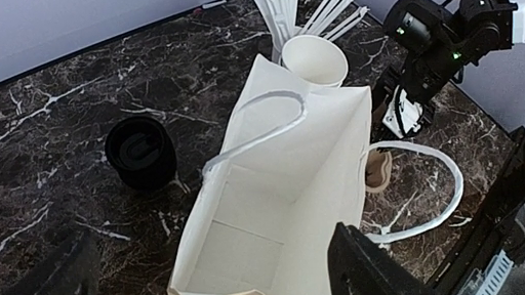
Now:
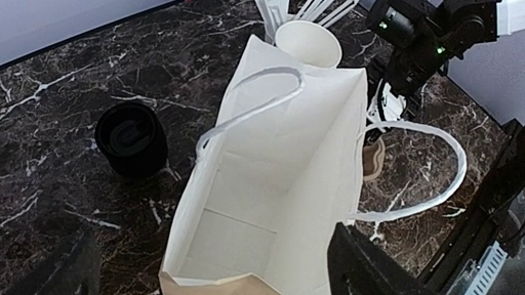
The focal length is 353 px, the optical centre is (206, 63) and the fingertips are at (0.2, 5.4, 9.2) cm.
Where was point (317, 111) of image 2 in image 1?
[322, 127]
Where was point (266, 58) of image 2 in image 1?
[271, 79]
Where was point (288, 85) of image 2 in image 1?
[291, 110]
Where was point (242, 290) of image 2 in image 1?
out of view
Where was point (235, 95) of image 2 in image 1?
[241, 117]
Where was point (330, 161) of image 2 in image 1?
[335, 176]
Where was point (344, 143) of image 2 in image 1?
[348, 160]
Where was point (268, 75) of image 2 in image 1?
[272, 97]
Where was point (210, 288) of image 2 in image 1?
out of view
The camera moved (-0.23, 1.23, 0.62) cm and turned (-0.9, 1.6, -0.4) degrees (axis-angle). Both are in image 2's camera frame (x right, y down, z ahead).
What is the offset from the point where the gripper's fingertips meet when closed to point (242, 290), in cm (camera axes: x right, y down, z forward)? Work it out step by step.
Same point in image 1: out of view, so can't triangulate
Estimated depth ≈ 17.7 cm
Right of the camera ≈ 2.1 cm
Down from the camera ≈ 13.3 cm
From the fingertips = (right, down, depth) − fingertips = (2.1, 13.3, 17.7) − (0.2, 5.4, 9.2) = (1.9, 7.9, 8.5) cm
Between the fingers? no
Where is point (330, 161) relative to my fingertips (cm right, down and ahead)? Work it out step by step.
Same point in image 1: (335, 176)
Lens distortion: too large to triangulate
Estimated depth ≈ 32.5 cm
Right of the camera ≈ 12.3 cm
Down from the camera ≈ 9.7 cm
From the fingertips = (right, down, depth) − fingertips = (12.3, 9.7, 32.5) − (0.2, 5.4, 9.2) = (12.1, 4.3, 23.3) cm
Between the fingers? no
